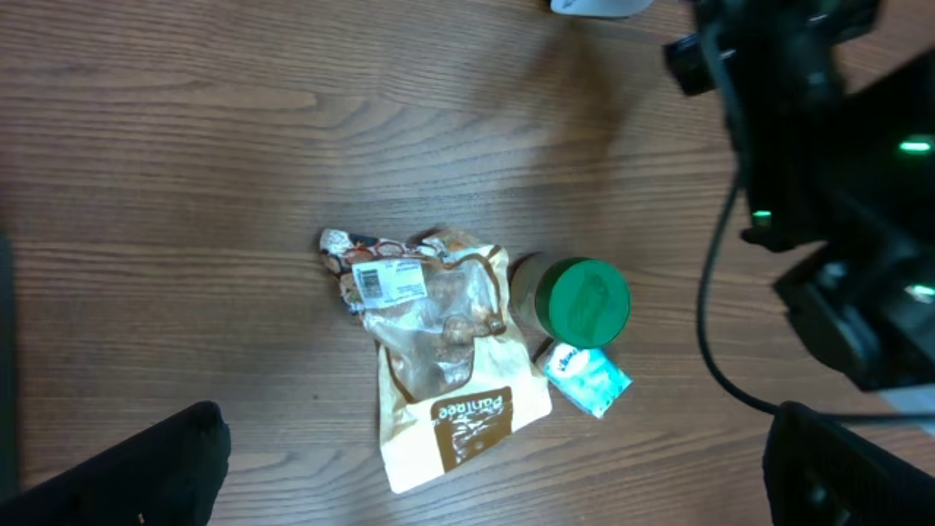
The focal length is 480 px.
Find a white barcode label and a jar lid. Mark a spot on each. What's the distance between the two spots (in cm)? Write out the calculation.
White barcode label: at (390, 282), depth ≈ 34.7 cm
Jar lid: at (582, 291), depth ≈ 34.1 cm
Difference in the image plane ≈ 13.8 cm
Depth difference = 34.7 − 34.1 = 0.6 cm
Straight-line distance = √(difference in the image plane² + depth difference²) = √(13.8² + 0.6²) = 13.8 cm
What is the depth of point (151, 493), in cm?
7.6
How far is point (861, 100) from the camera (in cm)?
20.5
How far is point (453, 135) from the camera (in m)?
0.391
